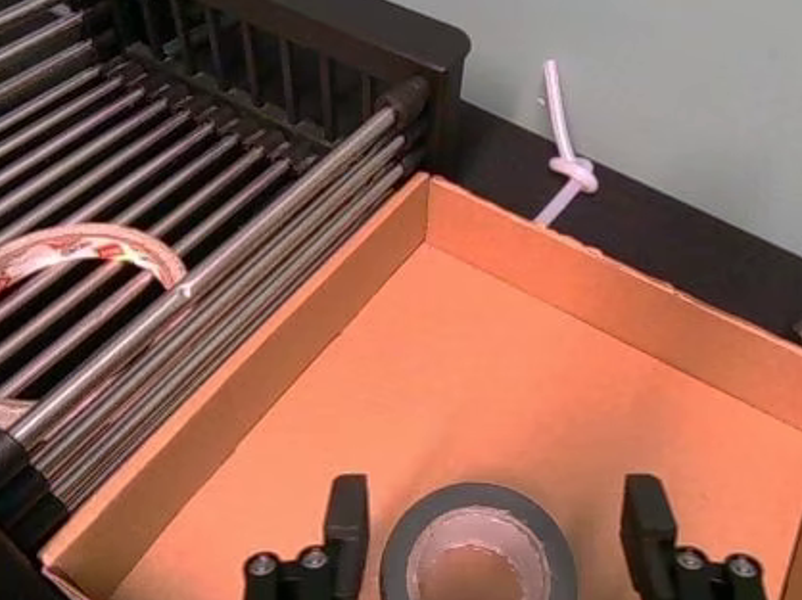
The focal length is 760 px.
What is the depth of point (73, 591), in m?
0.207
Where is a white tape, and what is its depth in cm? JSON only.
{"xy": [64, 240], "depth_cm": 30.7}
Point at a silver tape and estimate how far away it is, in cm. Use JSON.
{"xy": [476, 497], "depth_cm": 24.0}
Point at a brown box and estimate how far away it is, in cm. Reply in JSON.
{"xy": [620, 315], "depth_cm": 31.2}
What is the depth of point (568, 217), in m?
0.369
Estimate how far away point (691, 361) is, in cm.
30.6
